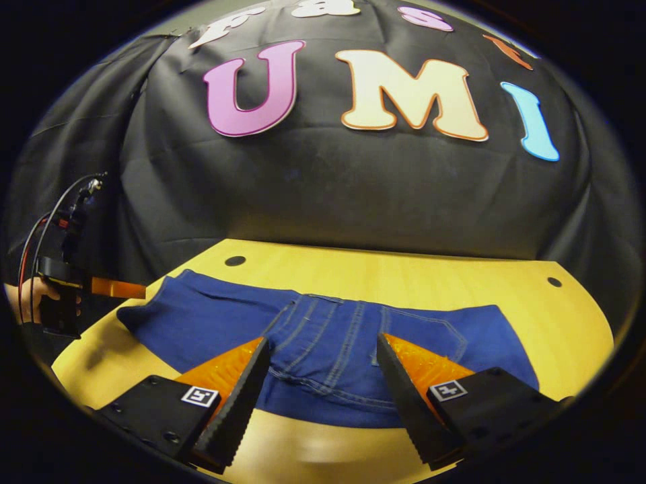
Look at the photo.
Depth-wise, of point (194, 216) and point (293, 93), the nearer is point (293, 93).
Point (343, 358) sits 24.5 cm from the camera.
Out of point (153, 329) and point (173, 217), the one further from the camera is point (173, 217).
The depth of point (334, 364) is 23.5 cm.
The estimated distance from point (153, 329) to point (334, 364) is 36.4 cm.
